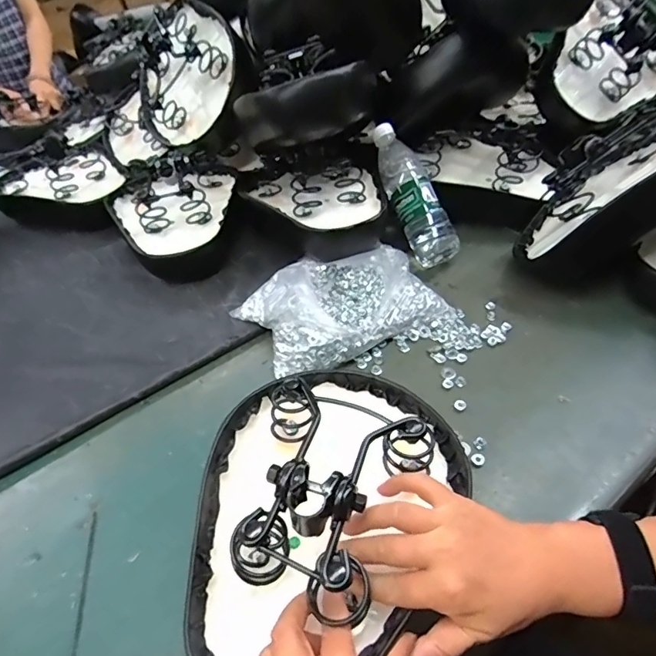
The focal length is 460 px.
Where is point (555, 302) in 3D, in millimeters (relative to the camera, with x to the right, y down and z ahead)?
(297, -33, 609)

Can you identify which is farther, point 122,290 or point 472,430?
point 122,290

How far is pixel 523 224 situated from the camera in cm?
71.9

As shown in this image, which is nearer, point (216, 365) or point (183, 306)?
point (216, 365)

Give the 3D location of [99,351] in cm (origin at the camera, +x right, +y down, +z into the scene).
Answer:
(-29.8, 3.1, 60.6)

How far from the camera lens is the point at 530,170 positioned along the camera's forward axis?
29.98 inches

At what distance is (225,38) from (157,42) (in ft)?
0.349

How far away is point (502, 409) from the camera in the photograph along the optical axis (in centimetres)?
51.2

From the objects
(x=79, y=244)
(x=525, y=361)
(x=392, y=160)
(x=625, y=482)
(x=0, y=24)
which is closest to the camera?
(x=625, y=482)

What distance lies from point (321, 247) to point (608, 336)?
15.08 inches

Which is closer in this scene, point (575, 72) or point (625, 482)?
point (625, 482)

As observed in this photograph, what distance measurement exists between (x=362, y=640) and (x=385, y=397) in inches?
8.41

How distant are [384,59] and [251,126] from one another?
0.255 metres

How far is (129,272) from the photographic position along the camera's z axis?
2.391 feet

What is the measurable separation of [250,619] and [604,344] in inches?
19.19

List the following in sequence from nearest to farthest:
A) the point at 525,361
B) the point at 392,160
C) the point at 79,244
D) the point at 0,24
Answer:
the point at 525,361 < the point at 392,160 < the point at 79,244 < the point at 0,24

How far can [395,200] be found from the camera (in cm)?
70.0

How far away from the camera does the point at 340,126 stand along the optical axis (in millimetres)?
652

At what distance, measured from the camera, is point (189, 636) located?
323mm

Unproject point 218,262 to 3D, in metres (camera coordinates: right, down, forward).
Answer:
(-0.165, -0.099, 0.701)

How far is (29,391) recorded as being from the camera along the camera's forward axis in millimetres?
565

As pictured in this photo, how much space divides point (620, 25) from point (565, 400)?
0.569 metres

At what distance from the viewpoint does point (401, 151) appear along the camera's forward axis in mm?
707
